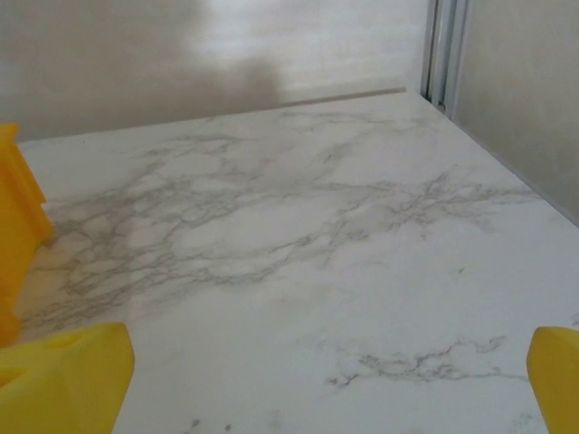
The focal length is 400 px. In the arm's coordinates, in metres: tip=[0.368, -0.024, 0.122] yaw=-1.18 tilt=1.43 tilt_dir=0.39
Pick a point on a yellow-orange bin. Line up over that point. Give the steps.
Yellow-orange bin: pixel (15, 208)
Going straight down, the gripper lands: below the image
Offset right in the image: about -0.205 m
Offset up in the image: about 0.150 m
Image right, in the arm's axes = (cos(yaw), sin(yaw)) = (cos(-1.18), sin(-1.18)) = (0.381, -0.925)
Image up, in the arm's axes = (-sin(yaw), cos(yaw)) = (0.925, 0.381)
Move = offset right * image right + offset up * image up = -0.205 * (0.381, -0.925) + 0.150 * (0.925, 0.381) = (0.061, 0.247) m
New position = tip + move = (0.368, -0.024) + (0.061, 0.247) = (0.429, 0.223) m
Distance to move = sqrt(0.061^2 + 0.247^2) = 0.254 m
Lined up before moving (within 0.02 m)? 0.254 >= 0.02, so no
